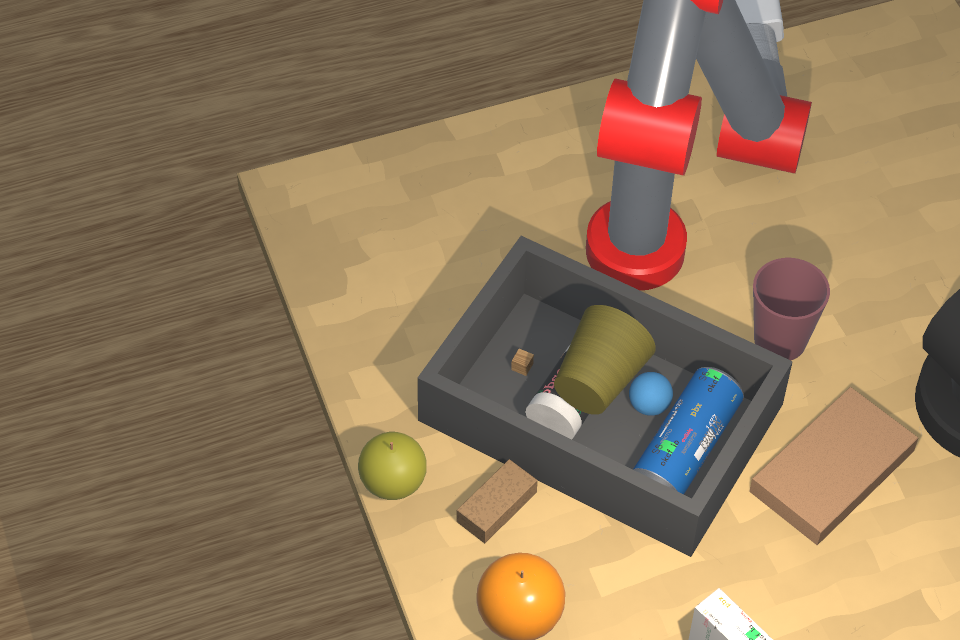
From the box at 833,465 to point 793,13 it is 178 cm.
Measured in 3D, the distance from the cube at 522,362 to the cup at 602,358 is 14 cm.
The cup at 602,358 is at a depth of 202 cm.
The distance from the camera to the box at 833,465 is 206 cm.
